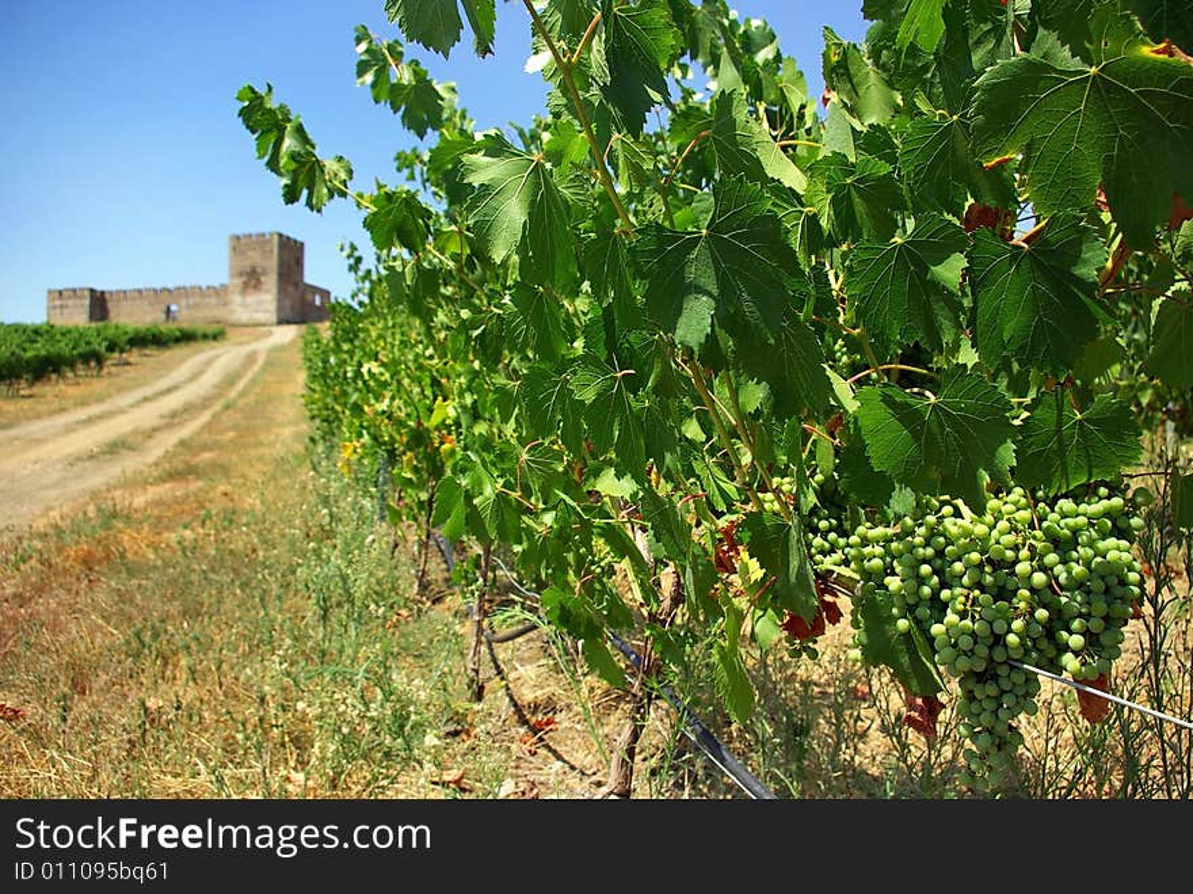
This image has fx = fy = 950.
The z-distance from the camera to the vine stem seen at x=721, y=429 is 99.1 cm.
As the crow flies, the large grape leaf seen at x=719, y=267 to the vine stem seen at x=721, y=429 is 23.8 cm.
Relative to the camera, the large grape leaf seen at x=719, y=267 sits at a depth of 79.4 cm.
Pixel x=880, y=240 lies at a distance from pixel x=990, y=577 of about 40.0 cm.
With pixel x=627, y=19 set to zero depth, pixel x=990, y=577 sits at 20.9 cm.
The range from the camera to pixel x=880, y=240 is 89.0 cm.
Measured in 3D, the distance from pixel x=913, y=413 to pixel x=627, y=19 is 43.8 cm.
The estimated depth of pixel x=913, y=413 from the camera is 88.4 cm.
